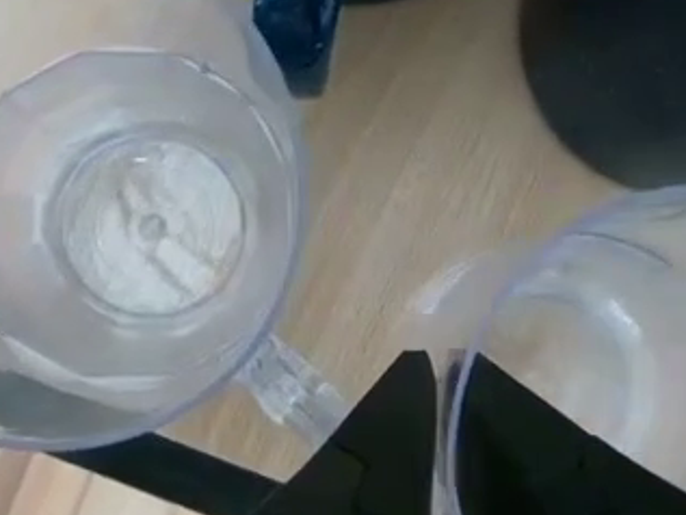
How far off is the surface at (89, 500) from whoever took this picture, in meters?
It's about 0.334 m away.

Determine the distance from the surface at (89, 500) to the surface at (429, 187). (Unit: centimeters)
approx 24.3 cm

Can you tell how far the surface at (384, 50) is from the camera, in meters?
About 0.188 m from the camera.

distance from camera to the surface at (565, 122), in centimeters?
17.7 cm, roughly.

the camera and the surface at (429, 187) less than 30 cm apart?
yes

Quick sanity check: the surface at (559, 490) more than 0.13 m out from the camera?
no

